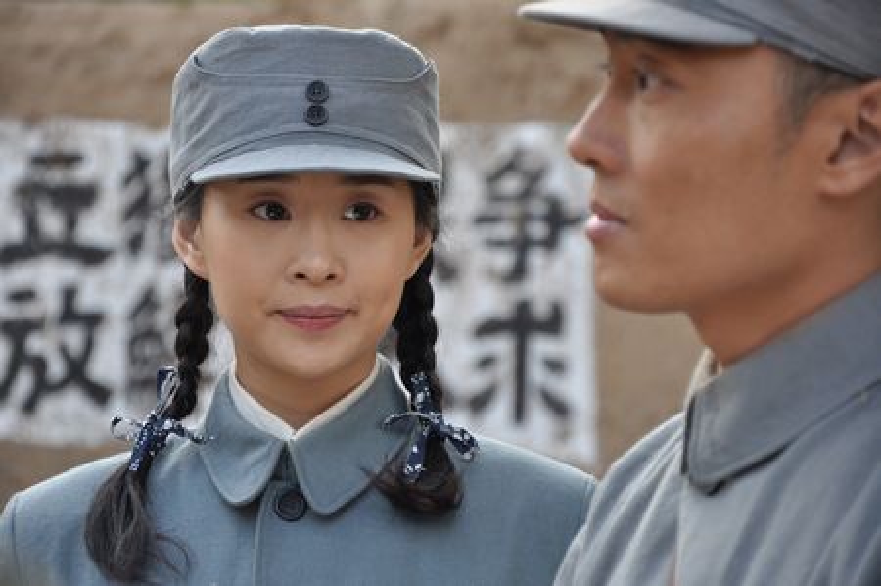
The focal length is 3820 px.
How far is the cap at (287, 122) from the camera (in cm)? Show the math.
Edge pixels: (170, 114), (439, 100)
Real span ≈ 18.7 cm
Span in pixels = √((439 - 170)² + (114 - 100)²) = 269 px
Distance from the camera = focal length × real span / span in pixels = 3820 × 18.7 / 269 = 265.6 cm
